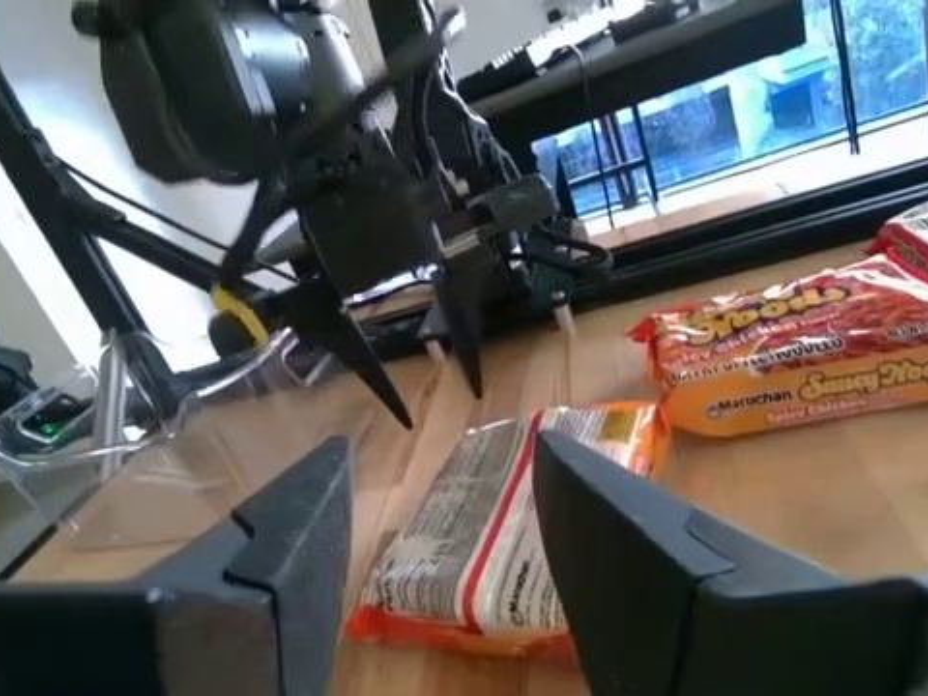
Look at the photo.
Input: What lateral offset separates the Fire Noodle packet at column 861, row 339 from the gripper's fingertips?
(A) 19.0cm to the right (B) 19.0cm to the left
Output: A
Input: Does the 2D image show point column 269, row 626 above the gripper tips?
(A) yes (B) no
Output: B
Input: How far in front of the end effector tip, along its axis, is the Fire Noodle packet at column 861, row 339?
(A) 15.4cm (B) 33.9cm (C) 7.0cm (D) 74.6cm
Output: A
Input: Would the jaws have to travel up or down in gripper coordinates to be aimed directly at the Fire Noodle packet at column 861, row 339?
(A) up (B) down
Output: B
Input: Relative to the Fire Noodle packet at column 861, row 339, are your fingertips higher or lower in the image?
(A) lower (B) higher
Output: A
